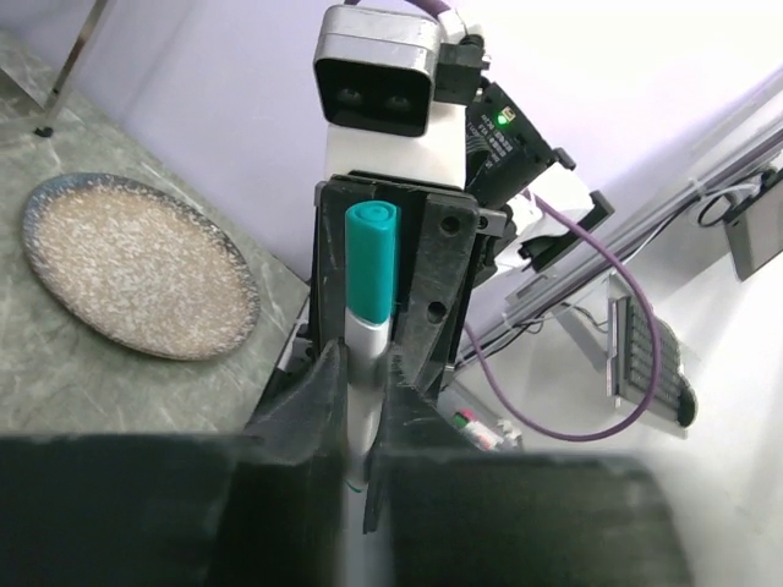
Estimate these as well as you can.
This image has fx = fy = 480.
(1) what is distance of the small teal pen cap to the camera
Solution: about 11.1 cm
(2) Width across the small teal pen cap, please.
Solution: about 1.2 cm
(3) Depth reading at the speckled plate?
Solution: about 53.9 cm
